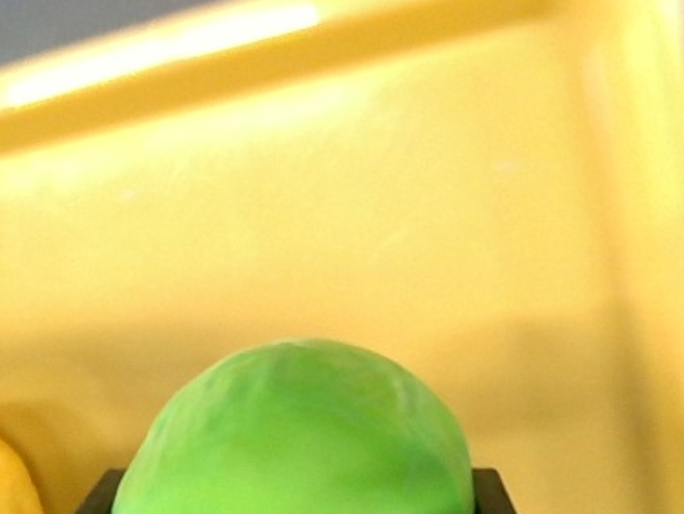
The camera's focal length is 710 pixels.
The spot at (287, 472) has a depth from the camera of 12.3 cm.
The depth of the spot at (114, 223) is 26.5 cm.
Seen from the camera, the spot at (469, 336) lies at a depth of 24.3 cm.
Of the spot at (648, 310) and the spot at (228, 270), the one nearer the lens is the spot at (648, 310).
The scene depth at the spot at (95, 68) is 22.6 cm.
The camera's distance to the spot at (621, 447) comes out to 23.6 cm.
